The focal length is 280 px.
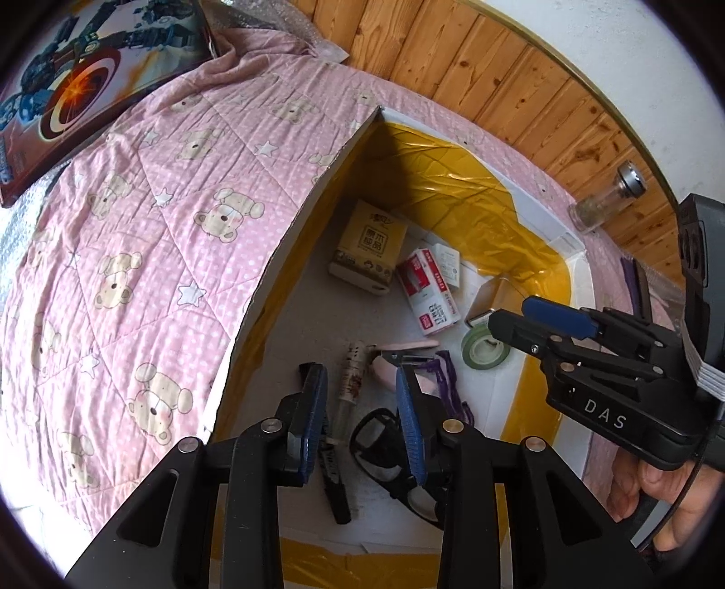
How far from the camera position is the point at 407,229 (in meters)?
0.27

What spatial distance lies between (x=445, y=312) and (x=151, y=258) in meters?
0.27

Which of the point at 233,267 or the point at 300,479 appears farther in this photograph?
the point at 233,267

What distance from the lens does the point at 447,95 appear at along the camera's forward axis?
15.70 inches

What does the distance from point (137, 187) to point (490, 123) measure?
57.3 centimetres

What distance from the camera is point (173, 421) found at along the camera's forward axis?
0.17 meters

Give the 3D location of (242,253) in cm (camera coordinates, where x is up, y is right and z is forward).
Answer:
(4.1, -10.3, 23.1)

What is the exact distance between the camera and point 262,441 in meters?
0.07

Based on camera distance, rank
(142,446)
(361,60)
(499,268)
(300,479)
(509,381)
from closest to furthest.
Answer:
1. (300,479)
2. (142,446)
3. (509,381)
4. (499,268)
5. (361,60)

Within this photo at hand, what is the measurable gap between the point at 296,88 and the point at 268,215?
9.70 inches

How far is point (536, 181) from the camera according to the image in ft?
1.34

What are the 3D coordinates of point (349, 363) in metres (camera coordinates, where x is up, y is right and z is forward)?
(-0.050, -0.008, 0.219)

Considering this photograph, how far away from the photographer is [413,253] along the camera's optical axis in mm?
243

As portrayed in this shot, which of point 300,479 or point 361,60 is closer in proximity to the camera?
point 300,479

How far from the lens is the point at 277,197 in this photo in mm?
259

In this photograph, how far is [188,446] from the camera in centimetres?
6.5

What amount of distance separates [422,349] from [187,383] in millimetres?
193

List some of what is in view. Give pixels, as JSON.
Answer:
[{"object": "clear white-capped lighter", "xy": [351, 385]}]
